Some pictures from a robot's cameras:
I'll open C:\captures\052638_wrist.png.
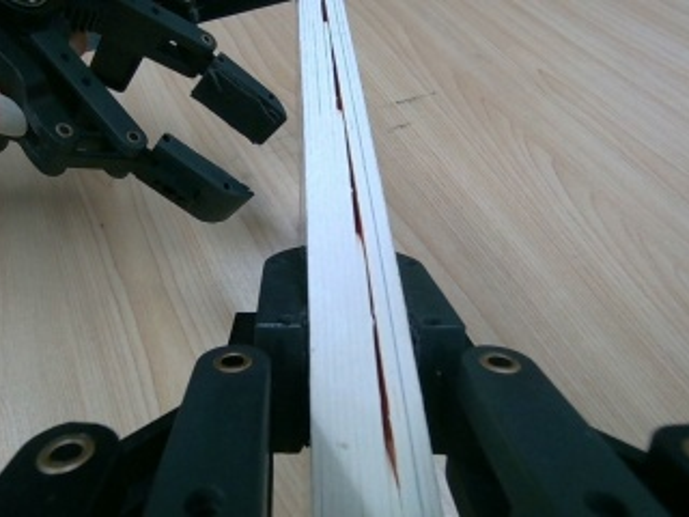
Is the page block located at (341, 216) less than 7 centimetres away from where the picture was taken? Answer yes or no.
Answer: no
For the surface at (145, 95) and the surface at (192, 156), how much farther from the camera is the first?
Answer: 11.9 centimetres
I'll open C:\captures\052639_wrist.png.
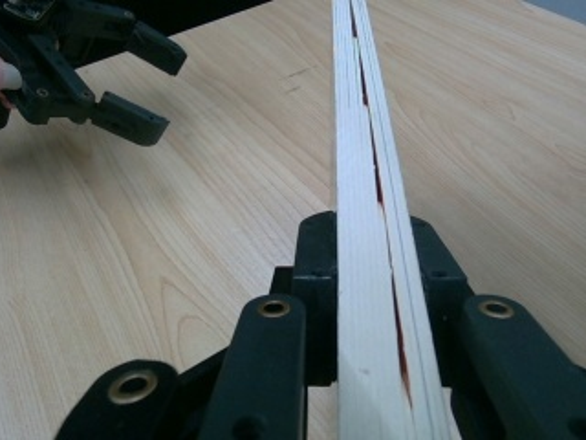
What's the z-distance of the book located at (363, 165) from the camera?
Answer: 10.1 centimetres
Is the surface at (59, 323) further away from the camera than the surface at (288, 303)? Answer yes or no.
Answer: yes
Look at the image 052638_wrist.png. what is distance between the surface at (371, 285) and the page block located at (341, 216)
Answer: 1.8 centimetres
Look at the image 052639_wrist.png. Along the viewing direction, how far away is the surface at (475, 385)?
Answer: 6.5 centimetres
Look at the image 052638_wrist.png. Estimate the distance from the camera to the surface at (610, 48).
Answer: 35.2 centimetres
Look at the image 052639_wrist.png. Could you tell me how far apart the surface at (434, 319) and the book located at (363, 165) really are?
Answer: 4.2 centimetres
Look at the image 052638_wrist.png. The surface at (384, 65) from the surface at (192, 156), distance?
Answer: 19.8 centimetres
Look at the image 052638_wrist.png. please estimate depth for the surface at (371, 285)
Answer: 8.6 centimetres
